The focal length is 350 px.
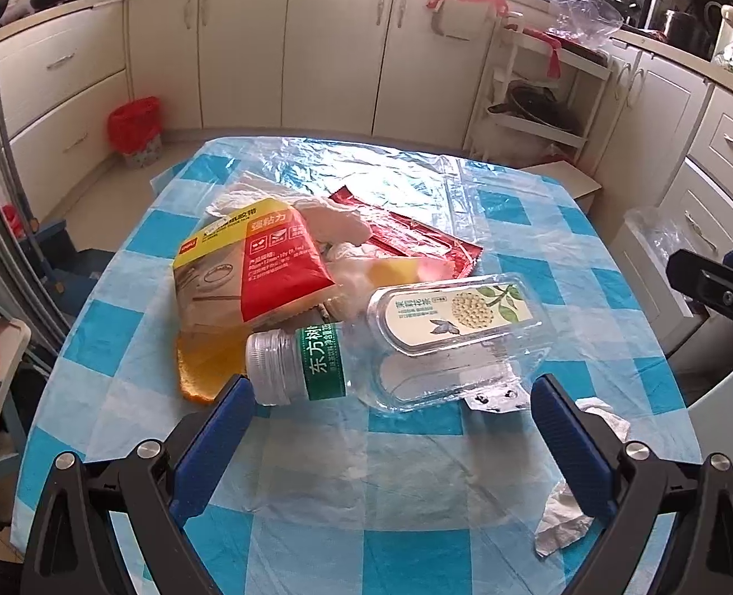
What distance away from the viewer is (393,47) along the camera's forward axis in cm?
98.2

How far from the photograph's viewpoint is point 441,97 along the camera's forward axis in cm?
111.2

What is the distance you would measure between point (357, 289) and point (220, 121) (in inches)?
54.38

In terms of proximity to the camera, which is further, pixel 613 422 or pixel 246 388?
pixel 613 422

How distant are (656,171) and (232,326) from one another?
3.303ft

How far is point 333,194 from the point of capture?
0.32 metres

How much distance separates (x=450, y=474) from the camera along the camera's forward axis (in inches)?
6.64

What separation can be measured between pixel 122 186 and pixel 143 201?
19.3cm

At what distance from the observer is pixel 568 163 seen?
0.94 meters

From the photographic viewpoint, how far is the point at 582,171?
983 millimetres

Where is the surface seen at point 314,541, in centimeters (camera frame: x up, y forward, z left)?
(-12.1, 13.9, 2.8)

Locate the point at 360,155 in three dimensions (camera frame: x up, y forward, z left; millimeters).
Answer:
(172, 394, 10)

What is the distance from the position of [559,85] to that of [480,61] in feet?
1.06

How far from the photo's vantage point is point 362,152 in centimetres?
40.1

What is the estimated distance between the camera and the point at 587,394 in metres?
0.20

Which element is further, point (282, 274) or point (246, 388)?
point (282, 274)

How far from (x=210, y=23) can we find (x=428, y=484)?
148.1 centimetres

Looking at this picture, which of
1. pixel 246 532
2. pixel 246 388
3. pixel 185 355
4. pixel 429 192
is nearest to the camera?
pixel 246 388

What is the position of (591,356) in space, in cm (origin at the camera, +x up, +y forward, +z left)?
(-4.9, 22.9, -17.7)

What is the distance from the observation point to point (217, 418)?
8.8 cm

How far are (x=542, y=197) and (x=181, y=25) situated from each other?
4.657 ft

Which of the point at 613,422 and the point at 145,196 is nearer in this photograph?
the point at 613,422

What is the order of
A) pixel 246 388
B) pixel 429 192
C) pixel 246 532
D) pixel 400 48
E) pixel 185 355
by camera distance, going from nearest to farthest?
pixel 246 388 < pixel 246 532 < pixel 185 355 < pixel 429 192 < pixel 400 48
